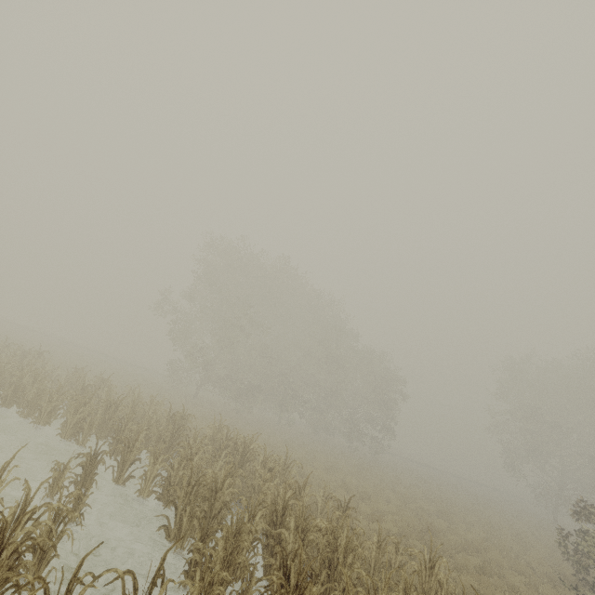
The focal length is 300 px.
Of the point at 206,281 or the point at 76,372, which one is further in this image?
the point at 206,281

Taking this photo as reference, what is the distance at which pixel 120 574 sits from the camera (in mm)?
3541

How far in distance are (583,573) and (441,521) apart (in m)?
5.36

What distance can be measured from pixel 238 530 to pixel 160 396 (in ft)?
67.9

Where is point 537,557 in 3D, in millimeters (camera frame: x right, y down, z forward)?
(11688, 12638, 14469)

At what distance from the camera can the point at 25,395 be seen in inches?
476

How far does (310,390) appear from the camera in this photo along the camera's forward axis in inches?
1372

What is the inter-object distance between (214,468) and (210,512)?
2.72 meters

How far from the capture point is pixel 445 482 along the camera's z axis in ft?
113

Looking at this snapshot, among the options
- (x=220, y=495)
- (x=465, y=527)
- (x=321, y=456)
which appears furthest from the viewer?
(x=321, y=456)

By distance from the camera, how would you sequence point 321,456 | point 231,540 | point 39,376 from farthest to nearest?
point 321,456, point 39,376, point 231,540

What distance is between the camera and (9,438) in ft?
33.2

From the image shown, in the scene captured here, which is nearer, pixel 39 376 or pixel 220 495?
pixel 220 495

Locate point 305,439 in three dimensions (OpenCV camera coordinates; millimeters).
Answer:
(766, 13738, 28828)

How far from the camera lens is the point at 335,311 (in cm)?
3312

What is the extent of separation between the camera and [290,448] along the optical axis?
2111 centimetres

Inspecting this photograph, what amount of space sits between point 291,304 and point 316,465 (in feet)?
60.1

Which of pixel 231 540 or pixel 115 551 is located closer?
pixel 231 540

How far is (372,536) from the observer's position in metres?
9.58

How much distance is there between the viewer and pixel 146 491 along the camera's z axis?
8.38m
